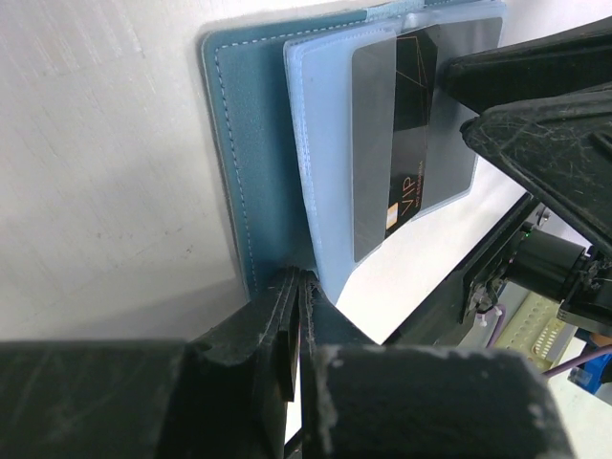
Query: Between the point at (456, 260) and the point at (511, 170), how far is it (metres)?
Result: Approximately 0.199 metres
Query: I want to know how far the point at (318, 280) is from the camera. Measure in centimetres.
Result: Approximately 12.9 centimetres
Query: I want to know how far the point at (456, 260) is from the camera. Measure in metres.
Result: Approximately 0.310 metres
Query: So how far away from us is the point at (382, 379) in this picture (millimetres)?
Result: Approximately 32 millimetres
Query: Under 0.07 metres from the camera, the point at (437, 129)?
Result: No
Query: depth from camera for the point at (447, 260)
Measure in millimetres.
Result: Approximately 292 millimetres
